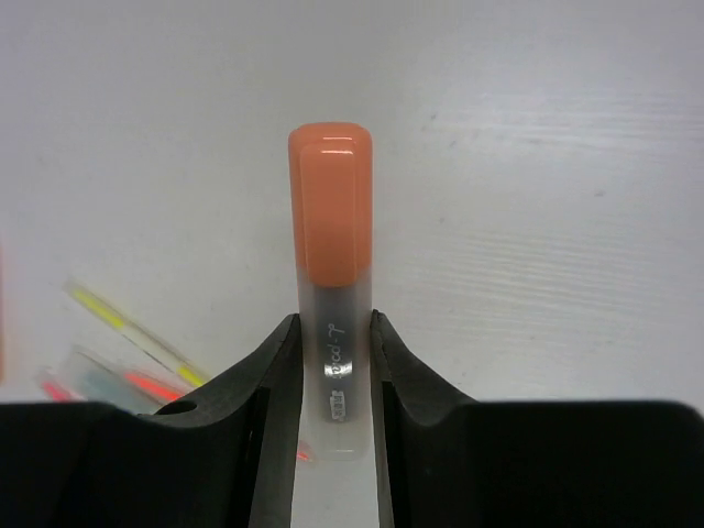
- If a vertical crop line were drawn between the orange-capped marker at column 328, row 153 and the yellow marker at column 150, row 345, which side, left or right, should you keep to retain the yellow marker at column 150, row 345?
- left
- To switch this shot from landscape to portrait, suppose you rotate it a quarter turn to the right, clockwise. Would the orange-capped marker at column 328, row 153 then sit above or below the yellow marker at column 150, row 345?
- below
